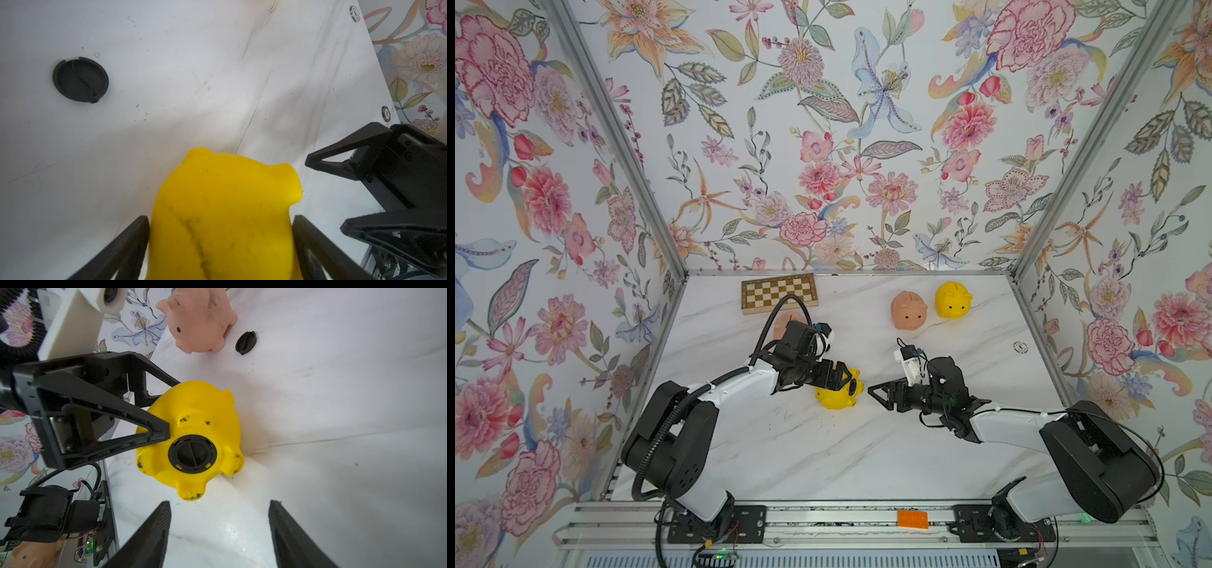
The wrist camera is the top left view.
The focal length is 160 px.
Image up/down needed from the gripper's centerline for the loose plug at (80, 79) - Up.
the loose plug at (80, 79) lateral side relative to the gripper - Left.
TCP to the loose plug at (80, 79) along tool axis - 7 centimetres.
